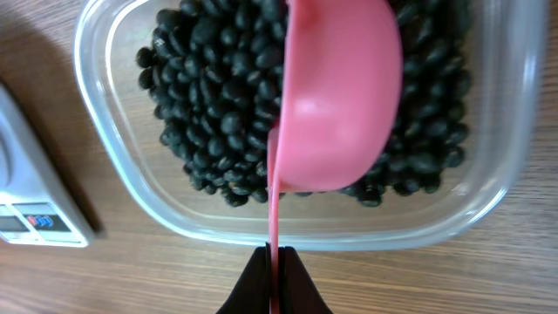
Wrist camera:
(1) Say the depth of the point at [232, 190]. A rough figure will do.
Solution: 143 mm, roughly.
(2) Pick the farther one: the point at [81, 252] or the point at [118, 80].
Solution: The point at [81, 252], I'd say.
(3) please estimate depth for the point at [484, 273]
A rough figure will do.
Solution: Depth: 182 mm.
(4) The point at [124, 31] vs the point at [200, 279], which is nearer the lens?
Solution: I'd say the point at [124, 31].
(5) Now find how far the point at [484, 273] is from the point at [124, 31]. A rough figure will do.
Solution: approx 286 mm
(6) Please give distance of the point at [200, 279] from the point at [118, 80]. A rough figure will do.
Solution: They're about 198 mm apart.
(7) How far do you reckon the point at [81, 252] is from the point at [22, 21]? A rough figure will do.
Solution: Approximately 252 mm.
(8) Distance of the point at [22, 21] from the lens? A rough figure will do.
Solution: 212 mm, roughly.
